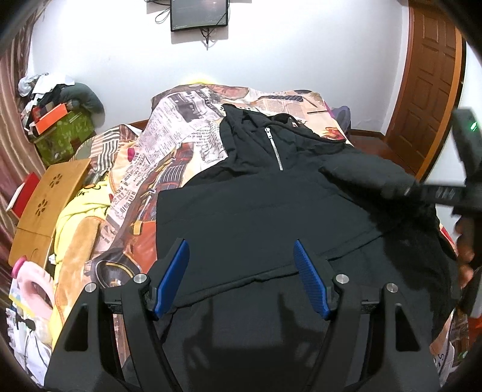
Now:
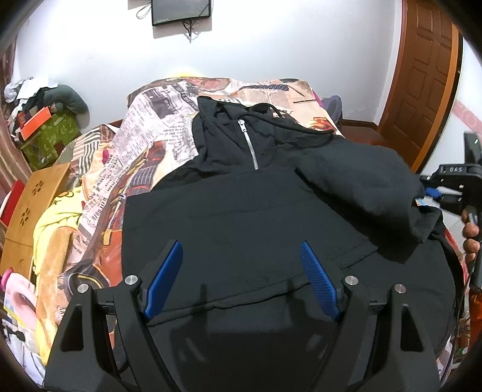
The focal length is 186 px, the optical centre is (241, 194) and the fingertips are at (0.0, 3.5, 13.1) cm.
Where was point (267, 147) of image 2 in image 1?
[290, 152]
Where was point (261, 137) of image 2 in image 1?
[285, 143]
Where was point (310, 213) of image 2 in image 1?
[327, 208]
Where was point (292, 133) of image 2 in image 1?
[311, 141]
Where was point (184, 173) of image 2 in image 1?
[217, 172]
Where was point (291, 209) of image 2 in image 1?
[311, 204]
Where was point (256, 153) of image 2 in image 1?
[281, 157]
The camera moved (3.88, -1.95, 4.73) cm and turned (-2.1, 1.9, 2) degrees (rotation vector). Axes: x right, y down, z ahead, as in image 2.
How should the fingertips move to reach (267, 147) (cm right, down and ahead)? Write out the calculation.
In image 1: (290, 152)
Lens distortion: too large to triangulate
Estimated depth ≈ 30.8 cm
Right of the camera ≈ 4.4 cm
Down from the camera ≈ -8.1 cm
From the fingertips = (right, down, depth) − fingertips = (4.4, -8.1, 30.8) − (0.0, 3.5, 13.1) = (4.4, -11.6, 17.7) cm
Would closing now pinch that exact spot? no
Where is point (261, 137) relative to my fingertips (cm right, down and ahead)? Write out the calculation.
In image 1: (285, 143)
Lens distortion: too large to triangulate
Estimated depth ≈ 31.7 cm
Right of the camera ≈ 3.6 cm
Down from the camera ≈ -10.2 cm
From the fingertips = (right, down, depth) − fingertips = (3.6, -10.2, 31.7) − (0.0, 3.5, 13.1) = (3.6, -13.7, 18.6) cm
Would closing now pinch that exact spot? no
